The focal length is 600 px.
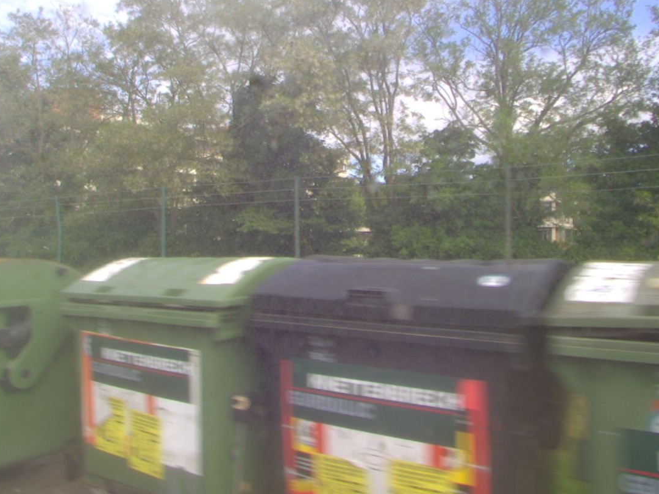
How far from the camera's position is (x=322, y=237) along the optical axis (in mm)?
24194

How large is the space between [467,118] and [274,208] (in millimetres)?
8066

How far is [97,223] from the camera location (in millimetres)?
31690

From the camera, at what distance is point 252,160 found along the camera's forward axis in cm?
2399

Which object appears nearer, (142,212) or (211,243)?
(211,243)

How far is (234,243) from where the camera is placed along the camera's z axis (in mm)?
26252

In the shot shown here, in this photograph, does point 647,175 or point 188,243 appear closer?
point 647,175

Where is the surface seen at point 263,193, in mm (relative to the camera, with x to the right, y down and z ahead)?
(-2626, -2073, 23814)

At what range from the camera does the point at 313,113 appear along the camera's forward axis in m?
19.3

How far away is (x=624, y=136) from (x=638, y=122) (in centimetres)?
146

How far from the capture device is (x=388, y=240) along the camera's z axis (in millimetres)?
22237

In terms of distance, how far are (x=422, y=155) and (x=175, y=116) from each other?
918 centimetres

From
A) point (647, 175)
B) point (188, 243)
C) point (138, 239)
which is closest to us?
point (647, 175)

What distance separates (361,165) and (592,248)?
7.99 m

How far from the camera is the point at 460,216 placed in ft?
66.7

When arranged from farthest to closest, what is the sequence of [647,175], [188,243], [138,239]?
[138,239]
[188,243]
[647,175]

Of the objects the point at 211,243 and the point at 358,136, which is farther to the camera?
the point at 211,243

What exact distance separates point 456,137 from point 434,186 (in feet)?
6.76

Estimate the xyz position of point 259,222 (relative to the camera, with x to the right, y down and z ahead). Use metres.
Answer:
(-2.52, -0.84, 21.49)

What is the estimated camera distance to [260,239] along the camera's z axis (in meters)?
25.5

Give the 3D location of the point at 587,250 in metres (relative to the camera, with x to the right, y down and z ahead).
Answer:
(8.39, 0.11, 19.54)

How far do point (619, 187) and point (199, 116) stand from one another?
14.4 meters

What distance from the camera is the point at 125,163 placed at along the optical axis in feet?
80.6
